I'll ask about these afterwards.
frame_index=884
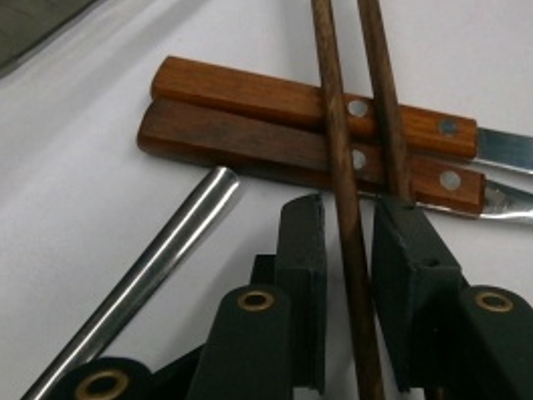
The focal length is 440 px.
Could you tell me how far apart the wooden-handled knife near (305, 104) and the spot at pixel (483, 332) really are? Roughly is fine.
roughly 85 millimeters

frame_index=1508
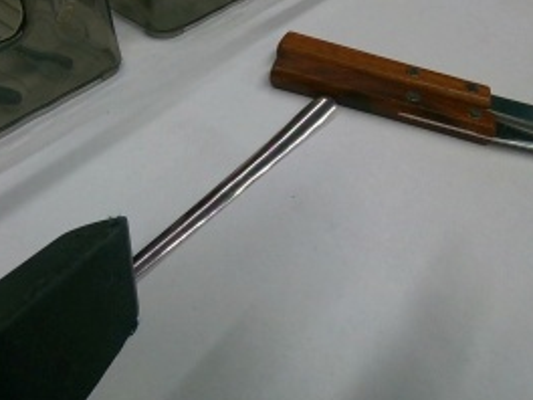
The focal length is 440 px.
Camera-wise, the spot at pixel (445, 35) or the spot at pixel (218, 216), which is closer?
the spot at pixel (218, 216)

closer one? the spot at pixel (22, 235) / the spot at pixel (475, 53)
the spot at pixel (22, 235)

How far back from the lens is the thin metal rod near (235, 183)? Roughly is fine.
roughly 157 millimeters

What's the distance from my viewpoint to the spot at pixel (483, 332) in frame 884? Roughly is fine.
roughly 58 millimeters

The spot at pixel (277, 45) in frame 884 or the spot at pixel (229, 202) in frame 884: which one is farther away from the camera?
the spot at pixel (277, 45) in frame 884

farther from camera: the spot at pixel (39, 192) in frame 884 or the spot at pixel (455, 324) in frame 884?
the spot at pixel (39, 192) in frame 884

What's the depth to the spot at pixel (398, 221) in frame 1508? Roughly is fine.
roughly 150 millimeters

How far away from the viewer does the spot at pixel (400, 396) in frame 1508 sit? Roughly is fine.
roughly 114 millimeters

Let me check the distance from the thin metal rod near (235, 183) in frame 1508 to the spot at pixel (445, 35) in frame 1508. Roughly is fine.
roughly 155 millimeters

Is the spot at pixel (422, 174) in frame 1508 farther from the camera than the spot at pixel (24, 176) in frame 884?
yes

